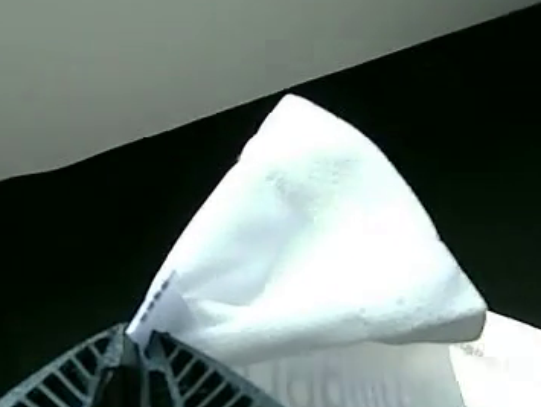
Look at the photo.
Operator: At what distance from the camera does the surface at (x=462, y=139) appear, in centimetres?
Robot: 47.7 centimetres
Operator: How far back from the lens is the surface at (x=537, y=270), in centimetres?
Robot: 40.1 centimetres
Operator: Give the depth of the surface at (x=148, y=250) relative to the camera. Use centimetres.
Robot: 47.1 centimetres
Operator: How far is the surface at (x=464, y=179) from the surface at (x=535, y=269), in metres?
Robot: 0.080 metres
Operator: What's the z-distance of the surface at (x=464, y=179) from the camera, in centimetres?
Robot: 45.6 centimetres
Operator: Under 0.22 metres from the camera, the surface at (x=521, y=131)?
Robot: no
